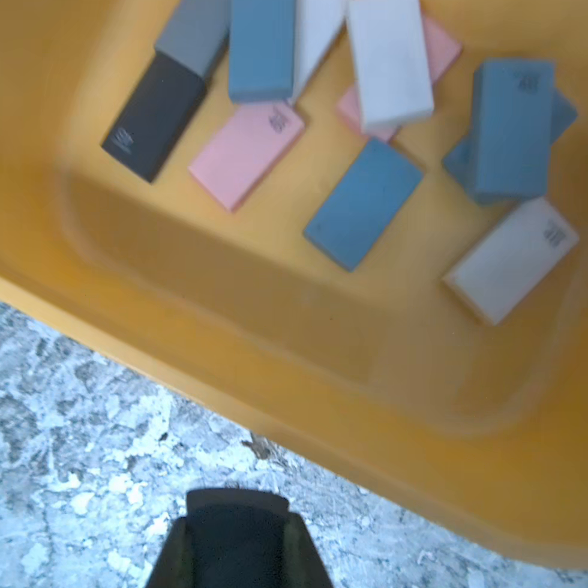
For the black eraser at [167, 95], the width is 0.026 m.
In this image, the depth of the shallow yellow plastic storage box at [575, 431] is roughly 0.138 m.
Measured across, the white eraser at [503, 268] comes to 0.025 m.
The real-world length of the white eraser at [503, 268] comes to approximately 0.047 m.
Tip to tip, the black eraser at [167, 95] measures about 0.045 m.
